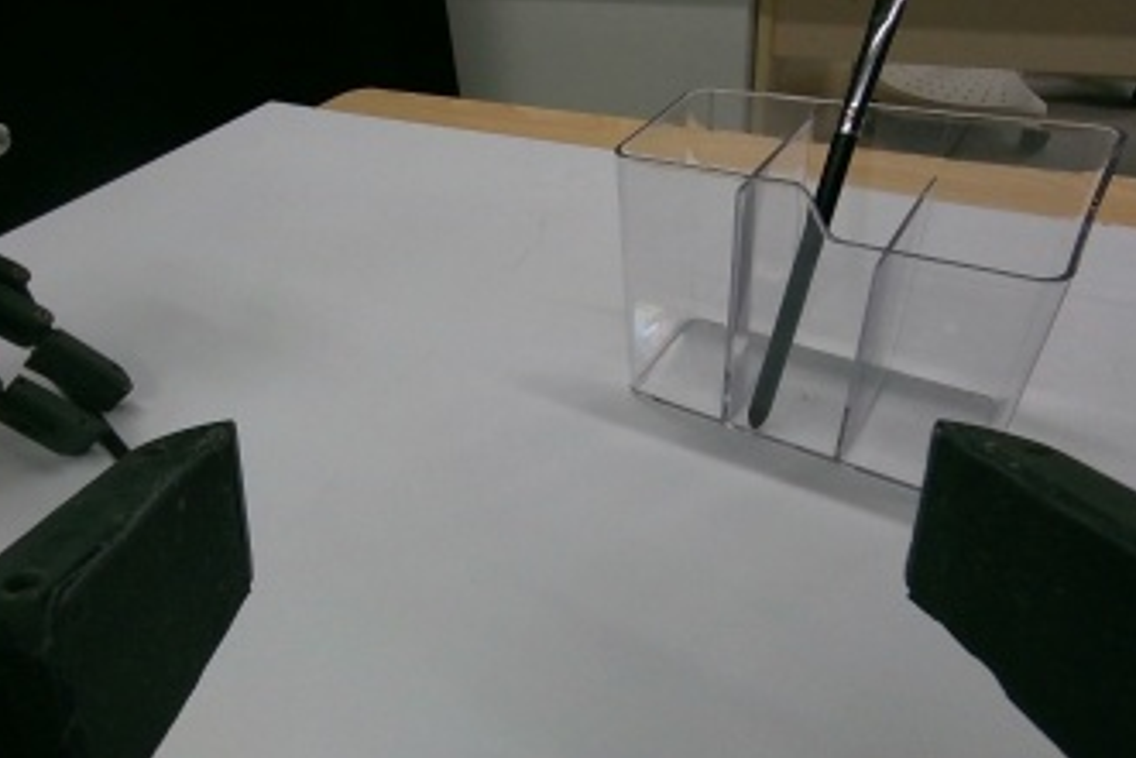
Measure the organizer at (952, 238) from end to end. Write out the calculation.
True size ≈ 12.4 cm
Endpoints: (625, 268), (1055, 310)
Size in pixels = √((1055 − 625)² + (310 − 268)²) = 432 px
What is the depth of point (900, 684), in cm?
19.8
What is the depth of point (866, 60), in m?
0.227
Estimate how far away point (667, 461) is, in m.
0.270
